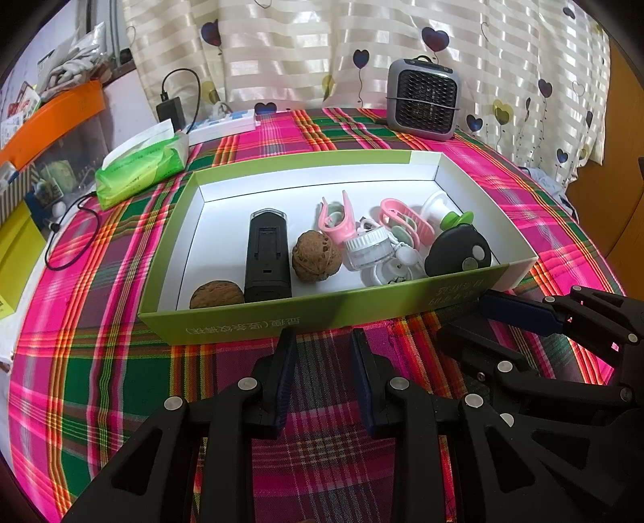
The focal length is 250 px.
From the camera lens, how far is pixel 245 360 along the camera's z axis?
121 mm

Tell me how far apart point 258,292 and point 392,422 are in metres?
0.090

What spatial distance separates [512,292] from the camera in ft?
0.472

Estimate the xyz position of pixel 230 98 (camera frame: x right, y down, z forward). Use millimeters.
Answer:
(-182, -348, 378)

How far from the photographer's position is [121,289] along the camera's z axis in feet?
0.493

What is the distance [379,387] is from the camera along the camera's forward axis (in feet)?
0.250

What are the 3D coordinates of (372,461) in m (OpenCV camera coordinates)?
(0.023, 0.086, 0.087)

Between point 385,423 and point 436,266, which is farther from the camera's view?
point 436,266

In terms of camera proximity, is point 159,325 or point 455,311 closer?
point 159,325

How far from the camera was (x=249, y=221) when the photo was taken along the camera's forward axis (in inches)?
7.52

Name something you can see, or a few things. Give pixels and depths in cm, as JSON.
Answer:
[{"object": "green tissue pack", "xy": [141, 165], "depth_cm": 23.0}, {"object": "white lid", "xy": [368, 248], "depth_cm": 13.7}, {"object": "black rounded fob", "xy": [459, 252], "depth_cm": 13.2}, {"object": "power strip", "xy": [221, 125], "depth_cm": 33.5}, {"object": "black charger", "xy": [171, 111], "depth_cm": 29.9}, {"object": "green-and-white box", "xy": [282, 318], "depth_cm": 11.1}]

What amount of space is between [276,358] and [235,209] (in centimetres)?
15.2

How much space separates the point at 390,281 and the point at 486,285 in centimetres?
6.4

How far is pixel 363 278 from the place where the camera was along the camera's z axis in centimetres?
15.2

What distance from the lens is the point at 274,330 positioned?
120 millimetres

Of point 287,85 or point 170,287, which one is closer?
point 170,287

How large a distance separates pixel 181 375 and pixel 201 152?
12.62 inches

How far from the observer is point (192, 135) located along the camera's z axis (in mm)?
331
